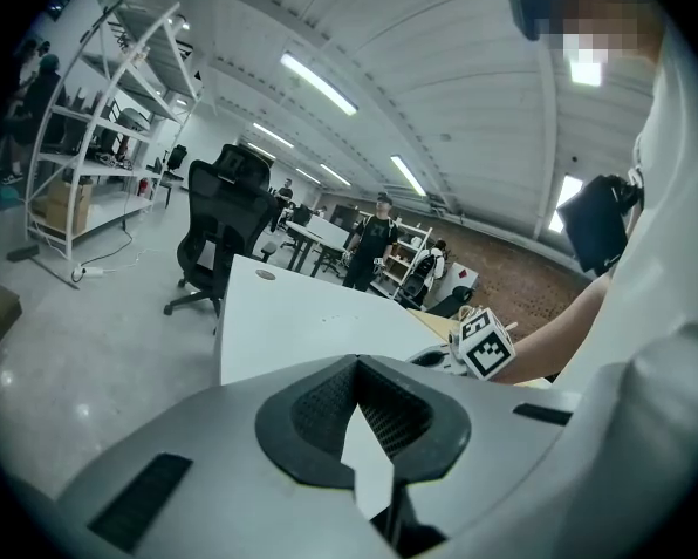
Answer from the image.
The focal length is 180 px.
The camera sees point <243, 224> at a depth of 0.80 m.
The image puts point <369, 109> at a depth of 2.04 m.
Weighing point <408, 327> against point <342, 121> for camera distance, the nearer is point <408, 327>.
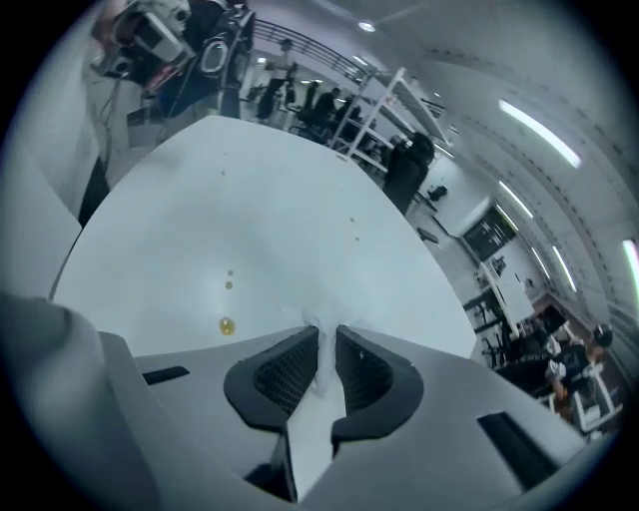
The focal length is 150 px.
The camera sees point <345, 182> at a depth of 0.37 m.
The image puts point <373, 161> at a depth of 2.16 m.
Weighing the crumpled white tissue at <326, 351> against point <293, 281> for camera distance, the nearer is the crumpled white tissue at <326, 351>.
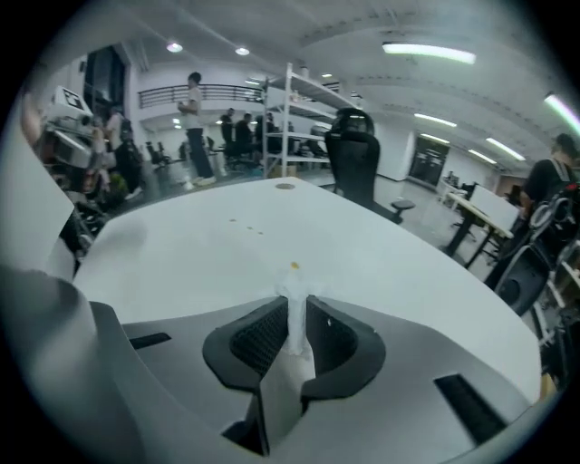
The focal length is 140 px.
The camera sees point <385, 256> at a depth of 0.17 m.
The image puts point <242, 154> at a depth of 2.85 m.
Weighing point <282, 209> against point <411, 198> for camera distance, the nearer is point <282, 209>.
